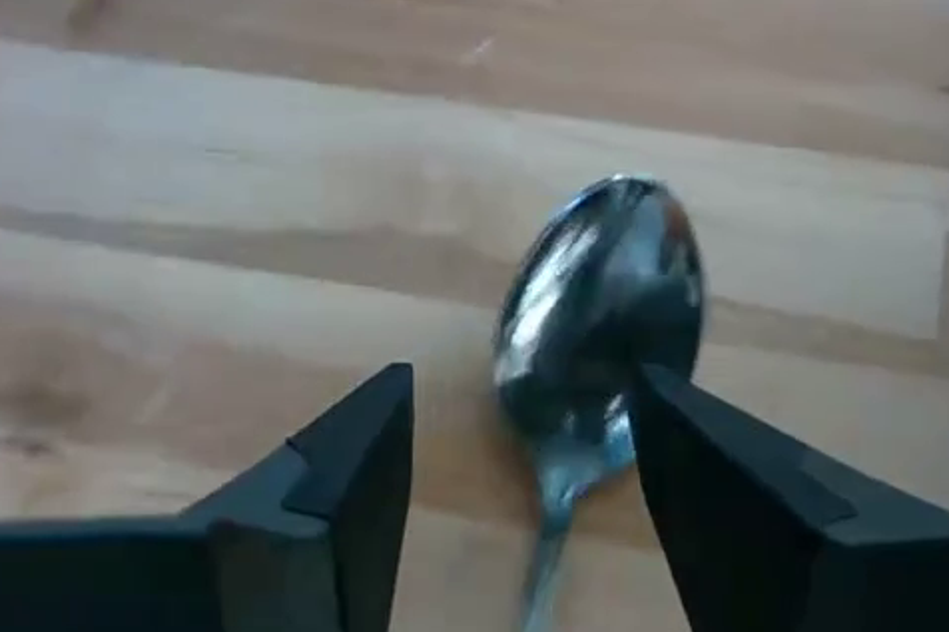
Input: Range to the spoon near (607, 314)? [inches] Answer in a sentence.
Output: Its depth is about 4.6 inches.
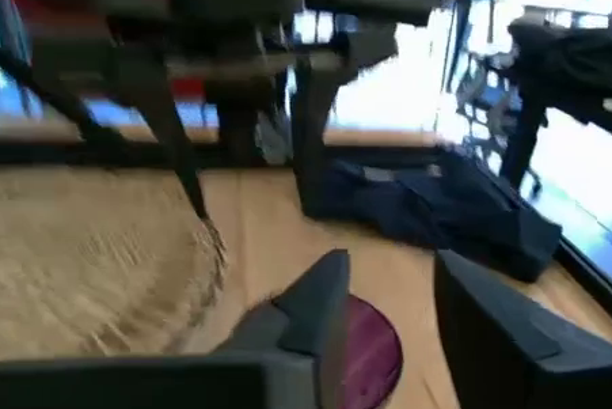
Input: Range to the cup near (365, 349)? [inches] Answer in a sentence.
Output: Its depth is about 8.8 inches.
